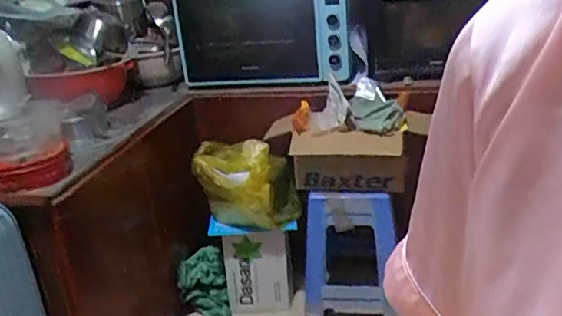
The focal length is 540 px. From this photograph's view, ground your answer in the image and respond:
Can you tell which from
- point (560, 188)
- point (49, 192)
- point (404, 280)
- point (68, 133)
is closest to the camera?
point (560, 188)

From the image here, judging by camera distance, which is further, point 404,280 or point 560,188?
point 404,280

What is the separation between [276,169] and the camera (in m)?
1.77

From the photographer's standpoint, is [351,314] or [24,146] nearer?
[24,146]

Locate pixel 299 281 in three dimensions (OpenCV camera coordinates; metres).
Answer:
(0.066, 0.456, 1.994)

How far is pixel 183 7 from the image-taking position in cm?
171.4

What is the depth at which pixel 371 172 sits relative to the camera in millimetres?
1727

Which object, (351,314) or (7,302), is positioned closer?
(7,302)

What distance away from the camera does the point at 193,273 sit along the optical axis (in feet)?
6.40

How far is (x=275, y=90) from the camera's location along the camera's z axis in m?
1.85

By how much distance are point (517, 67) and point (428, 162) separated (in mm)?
92

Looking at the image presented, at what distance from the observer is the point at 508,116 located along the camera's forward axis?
232mm

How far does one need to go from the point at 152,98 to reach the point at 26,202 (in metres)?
0.94

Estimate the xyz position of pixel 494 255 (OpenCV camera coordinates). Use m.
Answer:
(0.095, 0.043, 0.241)

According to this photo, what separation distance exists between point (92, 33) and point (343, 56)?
801 millimetres

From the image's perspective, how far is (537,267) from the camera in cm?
22.7

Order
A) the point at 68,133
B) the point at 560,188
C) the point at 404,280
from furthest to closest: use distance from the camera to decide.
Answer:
the point at 68,133 > the point at 404,280 > the point at 560,188

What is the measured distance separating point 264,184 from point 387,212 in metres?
0.41

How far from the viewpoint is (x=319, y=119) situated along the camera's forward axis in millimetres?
1688

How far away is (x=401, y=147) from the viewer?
1.62 metres

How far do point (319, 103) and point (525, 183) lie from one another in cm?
151.1

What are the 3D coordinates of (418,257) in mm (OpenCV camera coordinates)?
(87, 62, 341)

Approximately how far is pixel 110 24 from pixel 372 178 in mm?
951
